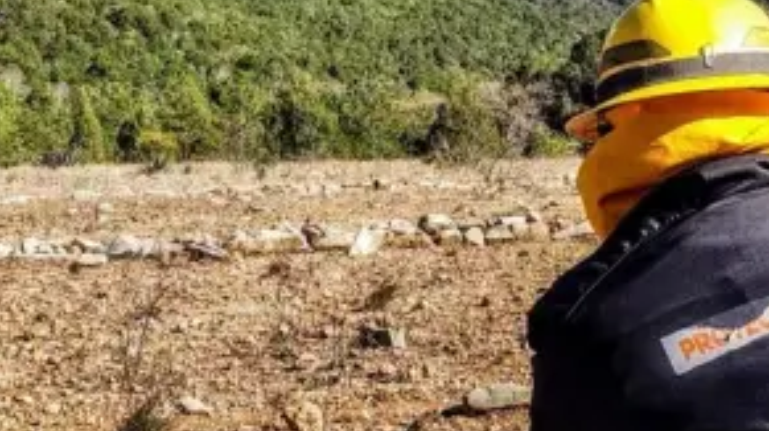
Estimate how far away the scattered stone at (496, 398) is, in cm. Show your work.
Edge pixels: (464, 401), (530, 394)
True span ≈ 27.9 cm
Apparent span = √((530 − 464)² + (401 − 394)²) = 66 px
Focal length ≈ 1310 px
Distance from the camera = focal length × true span ÷ apparent span = 1310 × 27.9 ÷ 66 = 553.8 cm
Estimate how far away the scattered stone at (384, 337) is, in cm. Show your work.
Edge pixels: (357, 336), (405, 338)
True span ≈ 25.7 cm
Apparent span = √((405 − 357)² + (338 − 336)²) = 48 px
Distance from the camera = focal length × true span ÷ apparent span = 1310 × 25.7 ÷ 48 = 701.4 cm
